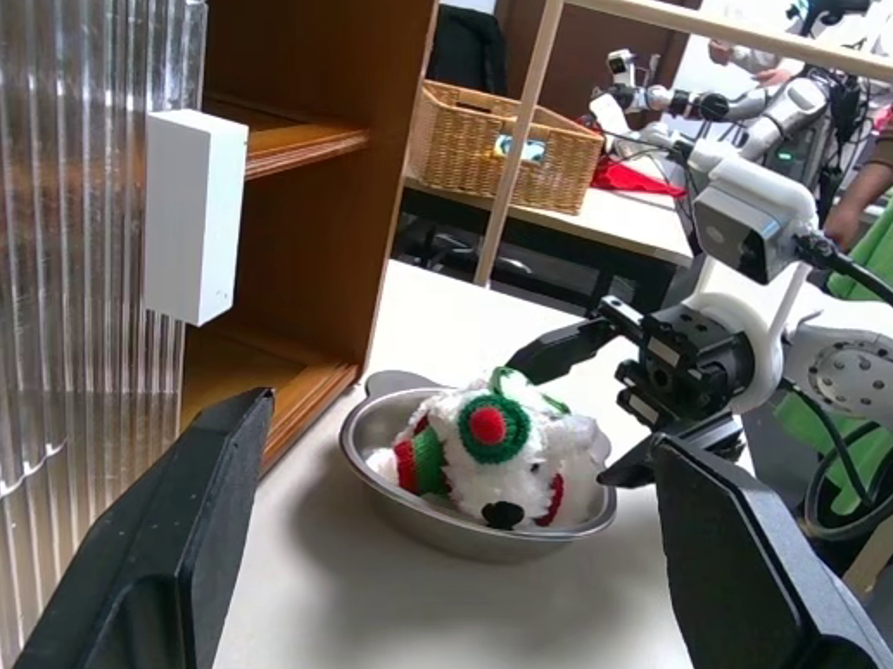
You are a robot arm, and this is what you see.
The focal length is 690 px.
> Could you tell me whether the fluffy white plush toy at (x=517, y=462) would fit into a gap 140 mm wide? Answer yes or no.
yes
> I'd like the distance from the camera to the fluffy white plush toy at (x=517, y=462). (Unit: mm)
That's 319 mm.
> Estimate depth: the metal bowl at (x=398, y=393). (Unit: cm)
About 39.7 cm.
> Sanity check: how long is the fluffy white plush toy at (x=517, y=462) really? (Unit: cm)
Around 10.6 cm long.
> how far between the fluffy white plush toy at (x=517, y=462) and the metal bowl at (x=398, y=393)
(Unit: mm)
Straight line: 102 mm.
